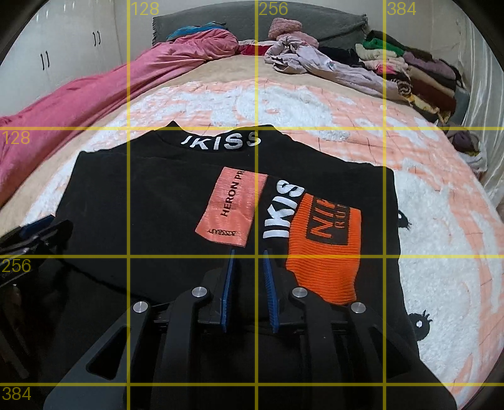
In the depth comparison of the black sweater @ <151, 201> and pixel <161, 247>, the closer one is pixel <161, 247>.
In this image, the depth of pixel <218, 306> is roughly 2.7 in.
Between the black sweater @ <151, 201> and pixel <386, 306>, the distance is 7.6 in.
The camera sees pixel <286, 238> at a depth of 4.9 in.
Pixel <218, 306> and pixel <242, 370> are 2.1 in apart.
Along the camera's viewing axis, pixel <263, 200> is 5.8 in out.
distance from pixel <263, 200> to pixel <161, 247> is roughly 3.3 in
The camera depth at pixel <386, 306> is 3.7 in.
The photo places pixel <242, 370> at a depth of 3.1 in.
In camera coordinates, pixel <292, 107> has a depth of 12.6 in.
